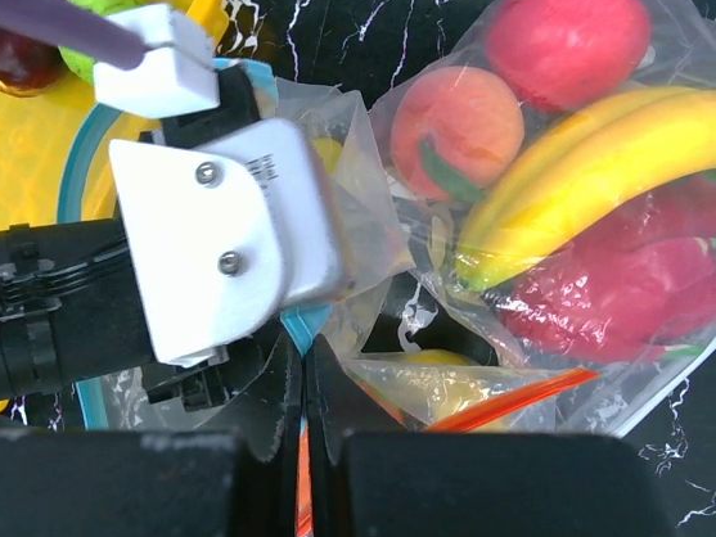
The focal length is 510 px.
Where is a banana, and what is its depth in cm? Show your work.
Pixel: (662, 143)
Edges: (569, 151), (605, 215)
Size in pixels = √((605 − 569)² + (215 − 151)²) = 73 px
True size ≈ 3.4 cm
Depth = focal length × true size / size in pixels = 510 × 3.4 / 73 = 23.8 cm
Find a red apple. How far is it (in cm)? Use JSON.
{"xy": [568, 31], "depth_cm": 25.1}
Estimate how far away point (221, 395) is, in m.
0.188
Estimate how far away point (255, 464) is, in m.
0.041
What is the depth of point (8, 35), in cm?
32.8
